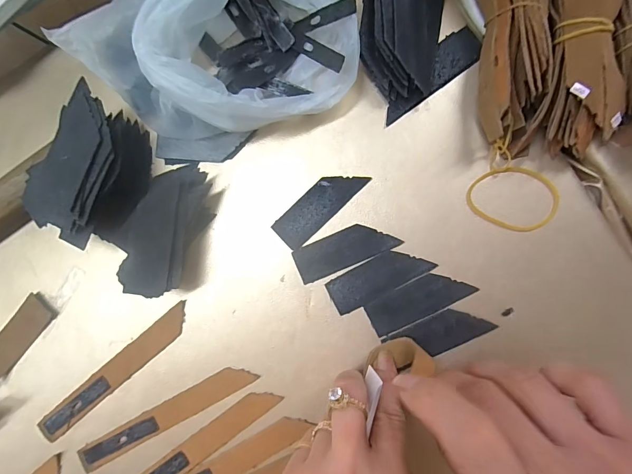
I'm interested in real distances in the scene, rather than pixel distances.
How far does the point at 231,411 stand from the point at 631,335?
0.801 ft

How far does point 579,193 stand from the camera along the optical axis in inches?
8.80

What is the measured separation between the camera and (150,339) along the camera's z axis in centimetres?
24.4

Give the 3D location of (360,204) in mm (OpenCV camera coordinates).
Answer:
(29, -21, 236)

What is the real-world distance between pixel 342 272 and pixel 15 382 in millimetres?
237

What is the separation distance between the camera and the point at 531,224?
0.224m

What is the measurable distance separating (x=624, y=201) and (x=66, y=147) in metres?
0.329

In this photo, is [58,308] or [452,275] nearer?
[452,275]

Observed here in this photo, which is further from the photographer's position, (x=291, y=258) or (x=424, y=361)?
(x=291, y=258)

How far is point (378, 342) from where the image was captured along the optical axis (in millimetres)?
232

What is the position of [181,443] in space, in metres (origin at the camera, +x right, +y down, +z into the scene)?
(-0.087, 0.133, 0.239)

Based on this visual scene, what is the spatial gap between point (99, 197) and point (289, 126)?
0.409 feet

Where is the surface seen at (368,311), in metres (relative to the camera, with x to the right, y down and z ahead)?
(0.033, 0.047, 0.233)

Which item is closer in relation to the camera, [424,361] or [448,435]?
[448,435]

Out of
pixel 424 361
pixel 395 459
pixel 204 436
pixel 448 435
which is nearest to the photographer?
pixel 448 435

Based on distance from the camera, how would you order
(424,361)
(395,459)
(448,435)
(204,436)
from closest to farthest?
(448,435), (395,459), (424,361), (204,436)

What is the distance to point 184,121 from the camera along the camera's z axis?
0.769 ft

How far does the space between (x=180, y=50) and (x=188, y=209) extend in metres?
0.098

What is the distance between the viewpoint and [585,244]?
8.67 inches

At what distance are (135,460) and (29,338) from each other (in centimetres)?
10.9

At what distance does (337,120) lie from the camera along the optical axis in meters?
0.240

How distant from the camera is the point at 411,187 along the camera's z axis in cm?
23.3

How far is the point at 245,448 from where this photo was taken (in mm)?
237
